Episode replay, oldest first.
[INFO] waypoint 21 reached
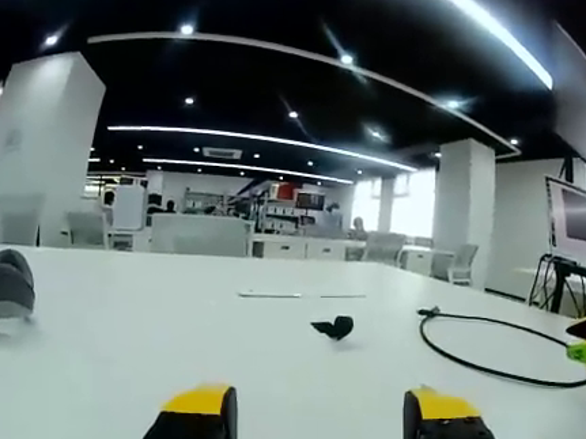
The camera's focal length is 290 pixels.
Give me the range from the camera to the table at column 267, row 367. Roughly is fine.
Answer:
0.3 m
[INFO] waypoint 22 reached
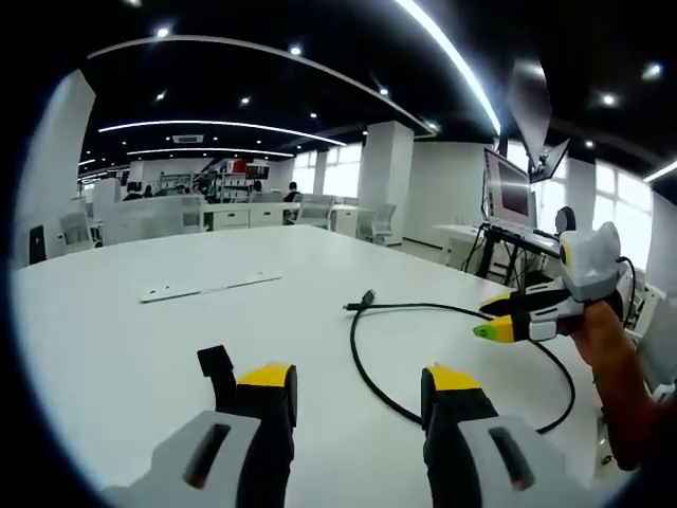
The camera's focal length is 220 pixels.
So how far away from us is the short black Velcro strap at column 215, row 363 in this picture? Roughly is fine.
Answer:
0.2 m
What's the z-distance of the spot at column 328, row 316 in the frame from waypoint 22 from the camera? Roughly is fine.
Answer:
0.3 m
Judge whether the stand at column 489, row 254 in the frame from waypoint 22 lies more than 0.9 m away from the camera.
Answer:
Nope
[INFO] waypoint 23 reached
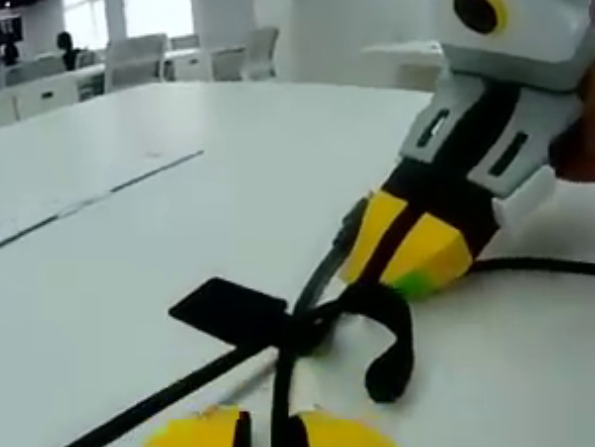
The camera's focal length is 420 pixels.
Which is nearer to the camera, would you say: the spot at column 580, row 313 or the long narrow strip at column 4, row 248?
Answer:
The spot at column 580, row 313
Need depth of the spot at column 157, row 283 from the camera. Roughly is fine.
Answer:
0.2 m
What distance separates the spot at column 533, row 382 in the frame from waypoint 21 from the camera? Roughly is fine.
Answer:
0.2 m
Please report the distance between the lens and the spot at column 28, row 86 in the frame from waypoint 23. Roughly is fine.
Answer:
1.8 m
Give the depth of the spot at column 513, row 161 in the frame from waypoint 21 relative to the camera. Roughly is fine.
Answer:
4.1 m
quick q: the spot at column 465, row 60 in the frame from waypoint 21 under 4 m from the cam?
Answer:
Yep
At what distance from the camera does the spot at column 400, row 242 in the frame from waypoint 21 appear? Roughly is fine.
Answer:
2.8 m
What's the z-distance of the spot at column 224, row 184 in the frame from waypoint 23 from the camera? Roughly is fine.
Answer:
0.3 m
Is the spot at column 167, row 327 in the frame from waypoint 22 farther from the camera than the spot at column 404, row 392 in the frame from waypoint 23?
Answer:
Yep
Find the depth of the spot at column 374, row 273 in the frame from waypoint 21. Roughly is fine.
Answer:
1.0 m
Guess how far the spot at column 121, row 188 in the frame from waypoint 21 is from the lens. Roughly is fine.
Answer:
2.2 m
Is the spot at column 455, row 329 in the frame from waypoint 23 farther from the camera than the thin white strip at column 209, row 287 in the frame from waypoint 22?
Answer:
Nope
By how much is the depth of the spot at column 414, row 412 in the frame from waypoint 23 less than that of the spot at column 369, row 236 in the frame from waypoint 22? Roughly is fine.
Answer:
3.3 m
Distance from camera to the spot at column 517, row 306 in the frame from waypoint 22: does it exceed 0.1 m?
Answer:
Yep
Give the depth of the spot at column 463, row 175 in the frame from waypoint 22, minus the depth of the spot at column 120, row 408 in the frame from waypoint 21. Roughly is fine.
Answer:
4.0 m
